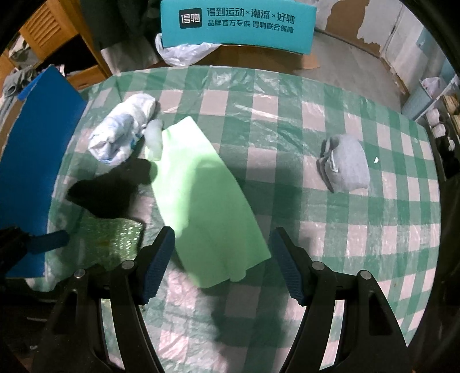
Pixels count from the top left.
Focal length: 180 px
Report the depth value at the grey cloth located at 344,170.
12.8 cm
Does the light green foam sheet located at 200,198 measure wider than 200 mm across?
Nope
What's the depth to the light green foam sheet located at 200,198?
17.1 cm
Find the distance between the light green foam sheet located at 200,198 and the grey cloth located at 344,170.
13.7 cm
